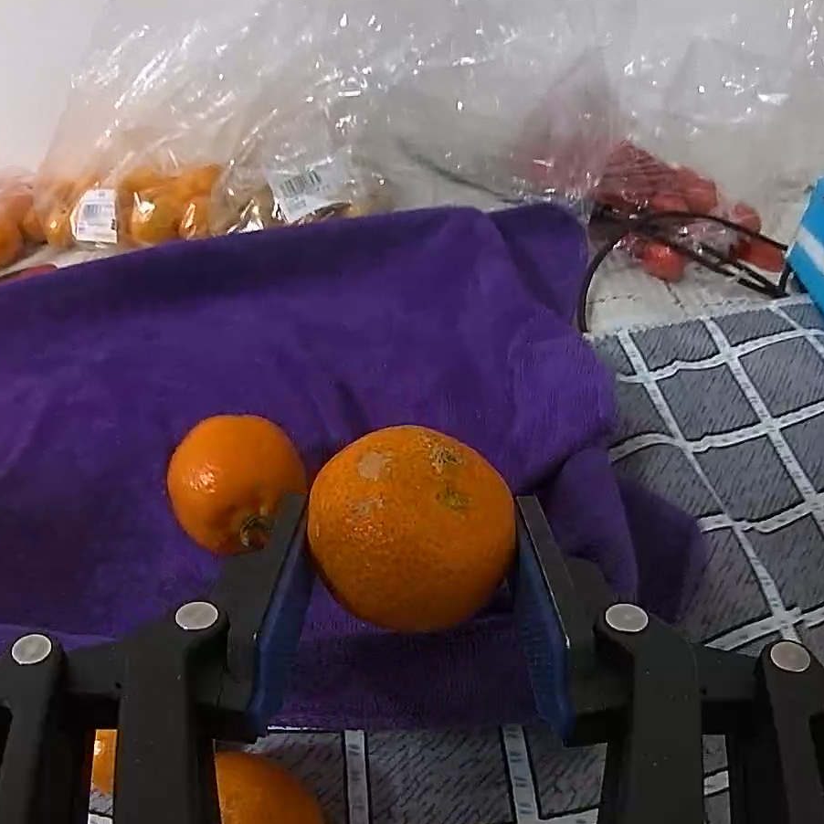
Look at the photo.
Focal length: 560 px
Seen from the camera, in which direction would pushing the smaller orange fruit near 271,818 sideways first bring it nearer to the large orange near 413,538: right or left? right
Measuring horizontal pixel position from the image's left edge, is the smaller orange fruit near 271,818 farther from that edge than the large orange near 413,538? no
